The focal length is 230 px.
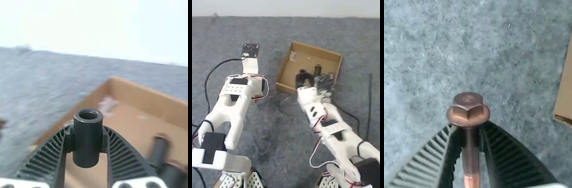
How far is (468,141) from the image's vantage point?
0.114 m

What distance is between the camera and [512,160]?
0.301 ft

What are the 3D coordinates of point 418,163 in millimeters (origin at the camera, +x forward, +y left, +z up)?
(91, 24, -28)

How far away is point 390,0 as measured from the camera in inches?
6.02

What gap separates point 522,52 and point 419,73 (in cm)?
7.0

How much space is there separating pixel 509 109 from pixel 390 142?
0.268ft

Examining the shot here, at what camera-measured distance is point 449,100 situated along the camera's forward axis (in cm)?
15.1

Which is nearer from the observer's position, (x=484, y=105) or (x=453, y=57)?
(x=484, y=105)

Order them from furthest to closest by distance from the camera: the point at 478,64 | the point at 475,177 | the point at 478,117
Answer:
1. the point at 478,64
2. the point at 475,177
3. the point at 478,117

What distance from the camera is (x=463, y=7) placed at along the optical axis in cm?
15.3

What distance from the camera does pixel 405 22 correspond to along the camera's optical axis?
15.3cm

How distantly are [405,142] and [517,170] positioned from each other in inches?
3.55

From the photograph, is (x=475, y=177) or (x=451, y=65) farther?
(x=451, y=65)

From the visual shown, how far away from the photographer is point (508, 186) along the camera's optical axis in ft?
0.262

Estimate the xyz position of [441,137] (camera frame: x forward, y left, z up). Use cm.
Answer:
(10.8, 1.7, -2.1)

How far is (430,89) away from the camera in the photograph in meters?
0.152

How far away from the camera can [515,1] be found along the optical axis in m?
0.153

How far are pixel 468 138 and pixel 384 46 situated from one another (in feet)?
0.287

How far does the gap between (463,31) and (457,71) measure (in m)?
0.027

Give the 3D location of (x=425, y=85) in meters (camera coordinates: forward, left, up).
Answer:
(0.152, 0.035, 0.006)

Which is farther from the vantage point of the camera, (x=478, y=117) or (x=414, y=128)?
(x=414, y=128)

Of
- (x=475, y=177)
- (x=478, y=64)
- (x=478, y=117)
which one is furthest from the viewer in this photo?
(x=478, y=64)

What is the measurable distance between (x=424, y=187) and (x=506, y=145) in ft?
0.128
